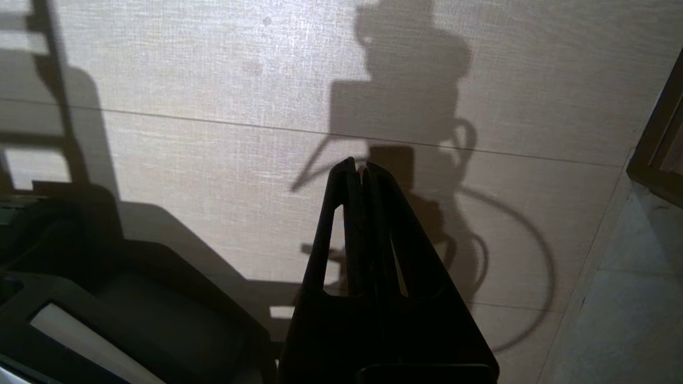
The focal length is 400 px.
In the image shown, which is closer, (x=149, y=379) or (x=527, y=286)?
(x=149, y=379)

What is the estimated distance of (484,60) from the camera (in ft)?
1.319

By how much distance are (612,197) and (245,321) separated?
473 mm

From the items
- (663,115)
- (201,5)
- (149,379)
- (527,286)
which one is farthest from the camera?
(527,286)

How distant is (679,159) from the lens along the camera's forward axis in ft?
1.309

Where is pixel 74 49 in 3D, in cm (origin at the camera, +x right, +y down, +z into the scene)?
(-27.4, -14.6, 39.7)

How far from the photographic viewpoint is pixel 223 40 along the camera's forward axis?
0.395m

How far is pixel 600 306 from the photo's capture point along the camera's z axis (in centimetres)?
52.2

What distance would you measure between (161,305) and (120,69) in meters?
0.262

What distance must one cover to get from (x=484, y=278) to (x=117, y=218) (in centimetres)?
45.4

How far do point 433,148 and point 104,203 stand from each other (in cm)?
38.8

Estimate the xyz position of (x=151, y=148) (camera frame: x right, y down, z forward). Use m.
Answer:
(-0.212, -0.049, 0.438)

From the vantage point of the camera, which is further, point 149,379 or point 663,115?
point 663,115

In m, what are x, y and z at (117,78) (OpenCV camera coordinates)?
(-0.236, -0.119, 0.409)

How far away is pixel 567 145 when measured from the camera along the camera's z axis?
0.436m

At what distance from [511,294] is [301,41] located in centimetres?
39.5

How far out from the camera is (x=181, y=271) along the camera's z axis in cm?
50.0

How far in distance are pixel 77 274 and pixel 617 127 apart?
2.018ft

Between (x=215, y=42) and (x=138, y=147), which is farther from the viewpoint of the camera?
(x=138, y=147)

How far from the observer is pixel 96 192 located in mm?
459

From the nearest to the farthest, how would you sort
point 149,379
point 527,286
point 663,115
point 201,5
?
point 149,379
point 201,5
point 663,115
point 527,286

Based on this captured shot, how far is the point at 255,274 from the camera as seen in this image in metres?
0.502

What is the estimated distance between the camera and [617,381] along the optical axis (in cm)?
57.5
